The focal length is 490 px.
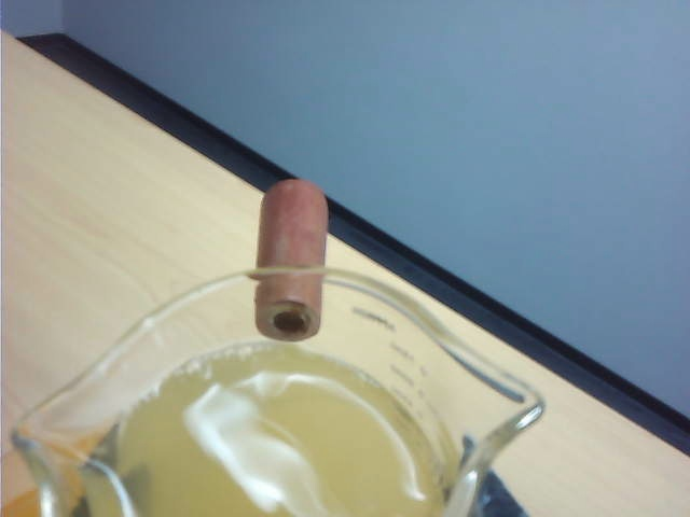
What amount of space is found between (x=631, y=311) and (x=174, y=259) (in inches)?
65.07

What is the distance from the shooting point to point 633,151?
141.5 cm

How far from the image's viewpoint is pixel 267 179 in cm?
196.1

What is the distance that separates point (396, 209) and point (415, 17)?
0.658 metres

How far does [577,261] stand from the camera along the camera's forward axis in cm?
166.4

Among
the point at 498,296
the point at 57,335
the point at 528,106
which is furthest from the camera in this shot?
the point at 498,296

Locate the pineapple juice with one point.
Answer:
(281, 441)

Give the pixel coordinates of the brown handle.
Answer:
(290, 259)

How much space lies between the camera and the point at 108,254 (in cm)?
45.9

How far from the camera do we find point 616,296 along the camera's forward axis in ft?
5.486

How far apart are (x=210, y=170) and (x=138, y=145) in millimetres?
89

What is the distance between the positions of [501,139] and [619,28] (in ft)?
1.374

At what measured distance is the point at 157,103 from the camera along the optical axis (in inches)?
81.96

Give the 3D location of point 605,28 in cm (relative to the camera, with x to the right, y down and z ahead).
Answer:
(66.0, -59.4, 127.8)

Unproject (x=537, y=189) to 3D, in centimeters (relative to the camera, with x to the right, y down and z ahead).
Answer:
(60.2, -22.0, 159.0)

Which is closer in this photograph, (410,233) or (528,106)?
(528,106)

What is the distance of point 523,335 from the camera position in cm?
186.7

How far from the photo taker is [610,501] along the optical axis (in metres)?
0.441

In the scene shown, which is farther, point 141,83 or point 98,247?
point 141,83
